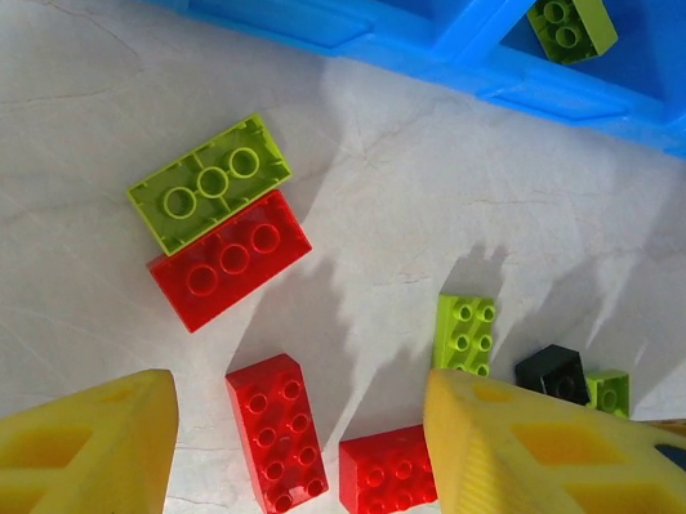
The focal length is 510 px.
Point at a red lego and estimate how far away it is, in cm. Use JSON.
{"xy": [267, 392], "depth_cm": 22.3}
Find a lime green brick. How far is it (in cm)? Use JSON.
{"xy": [227, 173], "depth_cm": 21.5}
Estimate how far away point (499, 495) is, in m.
0.06
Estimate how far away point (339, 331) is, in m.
0.26
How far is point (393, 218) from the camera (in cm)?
26.9
